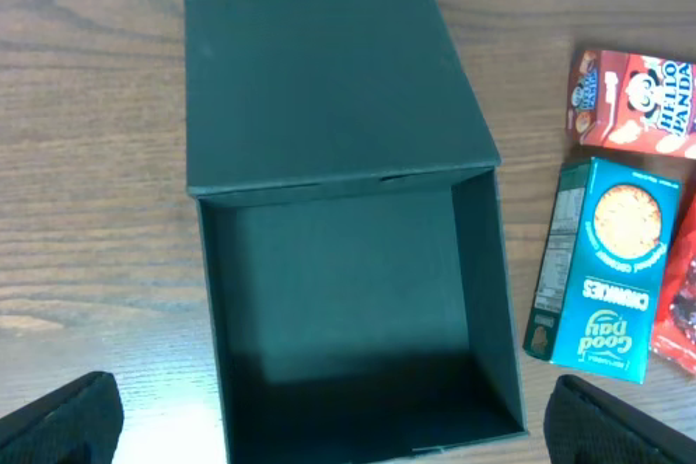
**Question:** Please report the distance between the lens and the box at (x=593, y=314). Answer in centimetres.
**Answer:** 34.3 centimetres.

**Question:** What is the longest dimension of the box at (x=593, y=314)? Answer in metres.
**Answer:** 0.158 metres.

